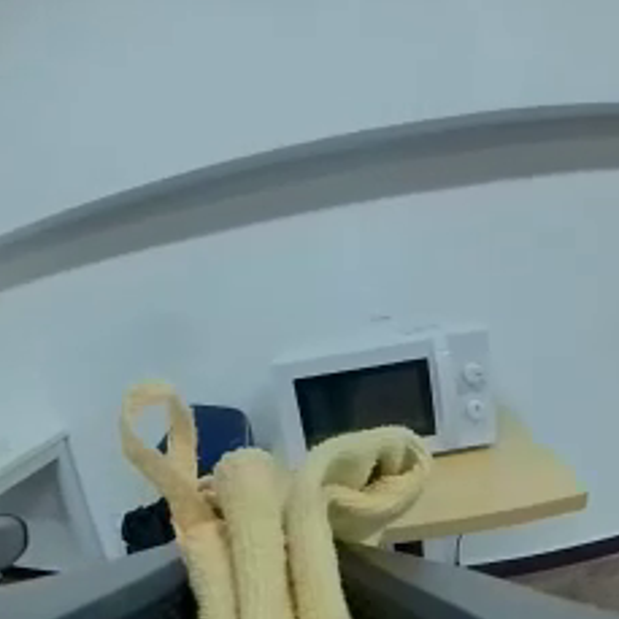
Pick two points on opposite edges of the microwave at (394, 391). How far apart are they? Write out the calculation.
True size ≈ 43.8 cm
Edges: (278, 398), (494, 386)
Apparent size = √((494 − 278)² + (398 − 386)²) = 216 px
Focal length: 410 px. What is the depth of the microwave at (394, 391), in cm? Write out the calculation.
Depth = focal length × true size ÷ apparent size = 410 × 43.8 ÷ 216 = 83.1 cm
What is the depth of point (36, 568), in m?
1.594
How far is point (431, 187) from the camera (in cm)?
109.4
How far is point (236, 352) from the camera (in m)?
1.284
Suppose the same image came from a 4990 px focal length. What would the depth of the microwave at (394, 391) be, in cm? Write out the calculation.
Depth = focal length × true size ÷ apparent size = 4990 × 43.8 ÷ 216 = 1011.9 cm
